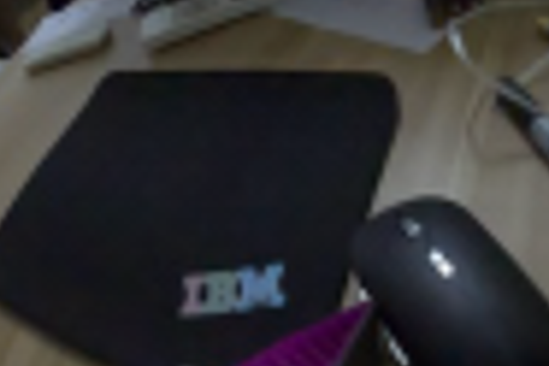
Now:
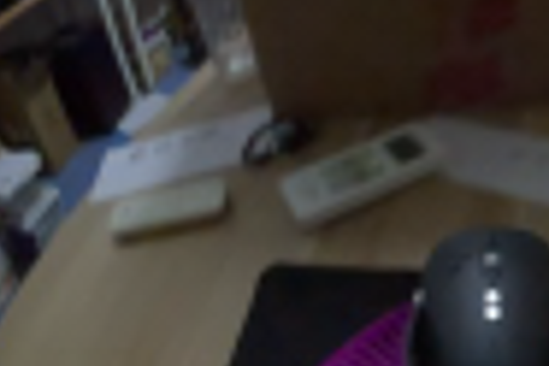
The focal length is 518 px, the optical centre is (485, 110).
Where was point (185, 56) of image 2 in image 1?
out of view
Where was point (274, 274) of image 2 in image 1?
[112, 78]
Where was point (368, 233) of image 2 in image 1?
[192, 52]
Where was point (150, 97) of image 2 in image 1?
hidden
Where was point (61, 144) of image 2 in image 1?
hidden
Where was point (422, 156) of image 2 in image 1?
out of view
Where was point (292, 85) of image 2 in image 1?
out of view
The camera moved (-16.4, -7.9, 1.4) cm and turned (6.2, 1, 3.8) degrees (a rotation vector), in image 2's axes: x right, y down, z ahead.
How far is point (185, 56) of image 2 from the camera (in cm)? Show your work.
Same point in image 1: out of view, so can't triangulate
Depth by eye: about 249.2 cm
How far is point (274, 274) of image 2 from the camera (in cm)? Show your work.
Same point in image 1: (112, 78)
Lens distortion: too large to triangulate
Depth by eye: about 31.4 cm
